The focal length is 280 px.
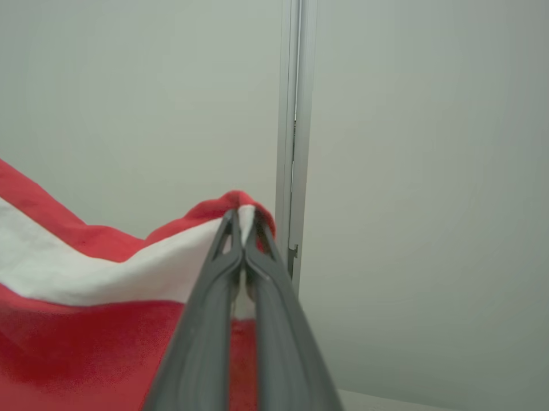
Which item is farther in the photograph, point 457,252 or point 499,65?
point 457,252

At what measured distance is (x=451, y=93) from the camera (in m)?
0.58

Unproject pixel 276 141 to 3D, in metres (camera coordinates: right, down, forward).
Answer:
(0.003, -0.150, 0.661)

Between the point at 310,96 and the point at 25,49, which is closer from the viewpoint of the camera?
the point at 310,96

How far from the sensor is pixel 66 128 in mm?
751

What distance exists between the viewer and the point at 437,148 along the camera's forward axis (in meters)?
0.60

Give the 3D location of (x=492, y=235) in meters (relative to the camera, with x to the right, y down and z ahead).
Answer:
(0.455, 0.063, 0.620)

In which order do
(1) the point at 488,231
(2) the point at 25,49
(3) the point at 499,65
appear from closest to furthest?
(3) the point at 499,65 → (1) the point at 488,231 → (2) the point at 25,49

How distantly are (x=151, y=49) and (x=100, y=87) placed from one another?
184mm

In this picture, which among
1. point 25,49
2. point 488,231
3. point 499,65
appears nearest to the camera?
point 499,65

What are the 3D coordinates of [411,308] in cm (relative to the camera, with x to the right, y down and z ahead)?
(31.9, 24.2, 68.7)

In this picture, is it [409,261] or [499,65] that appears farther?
[409,261]

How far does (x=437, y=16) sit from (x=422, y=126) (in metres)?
0.21

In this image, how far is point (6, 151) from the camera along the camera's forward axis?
2.669 ft

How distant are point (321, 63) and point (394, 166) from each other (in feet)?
0.90

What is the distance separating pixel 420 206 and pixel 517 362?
0.42 metres

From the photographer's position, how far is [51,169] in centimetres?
79.4

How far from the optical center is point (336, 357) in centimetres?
74.9

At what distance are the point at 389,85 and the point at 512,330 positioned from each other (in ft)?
1.97

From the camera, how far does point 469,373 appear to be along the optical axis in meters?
0.68

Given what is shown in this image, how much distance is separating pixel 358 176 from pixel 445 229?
218mm

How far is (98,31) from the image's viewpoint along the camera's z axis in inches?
26.52

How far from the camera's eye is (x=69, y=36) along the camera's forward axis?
0.69 meters
